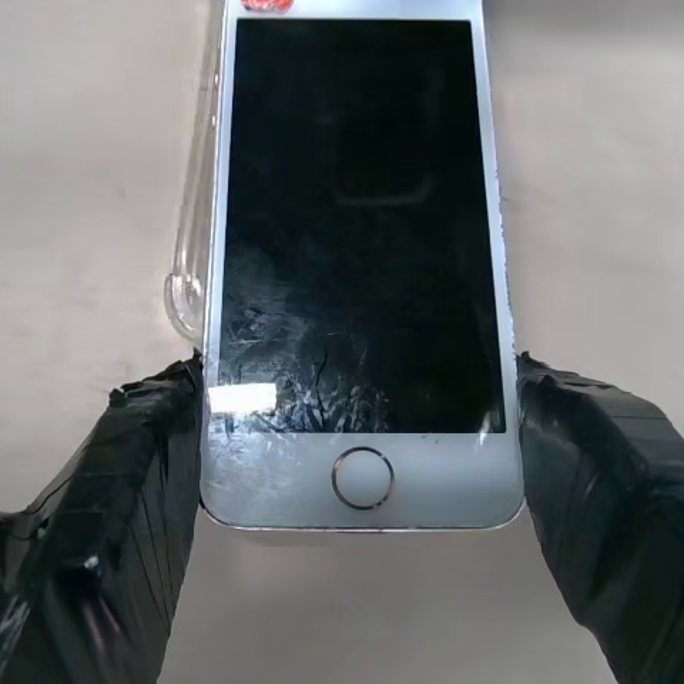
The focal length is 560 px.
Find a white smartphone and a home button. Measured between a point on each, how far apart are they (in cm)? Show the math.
White smartphone: pixel (359, 335), depth ≈ 9.9 cm
Home button: pixel (362, 470), depth ≈ 9.2 cm
Gap across the image ≈ 2.2 cm
Depth gap = 9.9 - 9.2 = 0.7 cm
Total distance = √(gap across the image² + depth gap²) = √(2.2² + 0.7²) = 2.3 cm
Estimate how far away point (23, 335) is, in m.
0.11
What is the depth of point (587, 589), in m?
0.07
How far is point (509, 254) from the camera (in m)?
0.12
